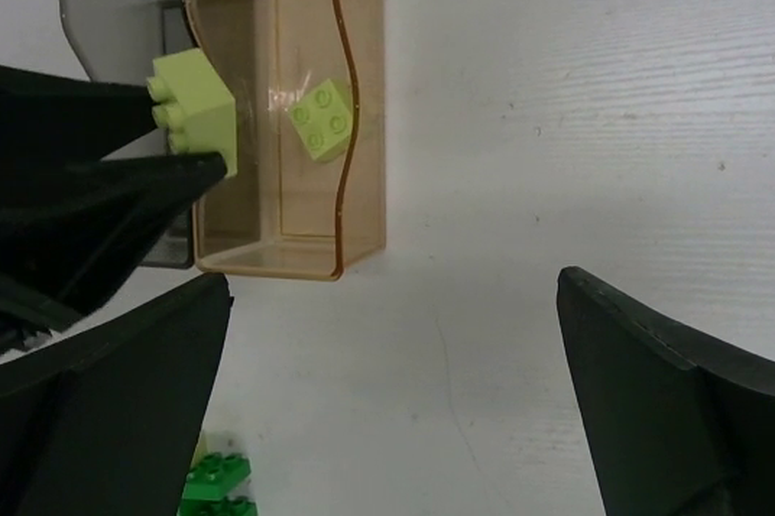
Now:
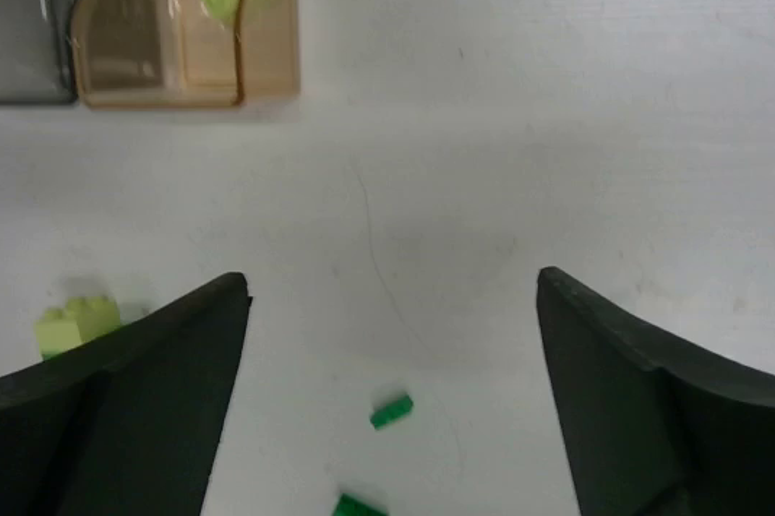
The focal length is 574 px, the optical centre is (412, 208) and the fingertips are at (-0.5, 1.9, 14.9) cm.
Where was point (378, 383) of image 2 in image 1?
out of view
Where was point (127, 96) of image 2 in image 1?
[235, 260]
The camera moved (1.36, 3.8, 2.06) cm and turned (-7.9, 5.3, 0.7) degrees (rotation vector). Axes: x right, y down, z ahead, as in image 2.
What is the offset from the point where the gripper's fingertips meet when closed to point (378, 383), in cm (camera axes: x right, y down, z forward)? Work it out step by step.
Same point in image 1: out of view, so can't triangulate
Depth by eye ≈ 31.7 cm
Right of the camera = (x - centre x) · depth / focal length = (378 - 412) · 31.7 / 574 = -1.9 cm
Down from the camera = (y - centre y) · depth / focal length = (383 - 208) · 31.7 / 574 = 9.7 cm
From the fingertips = (right, down, depth) - fingertips = (-1.9, 9.7, 31.7) - (-0.5, 1.9, 14.9) = (-1.4, 7.8, 16.8) cm
Between the fingers? no
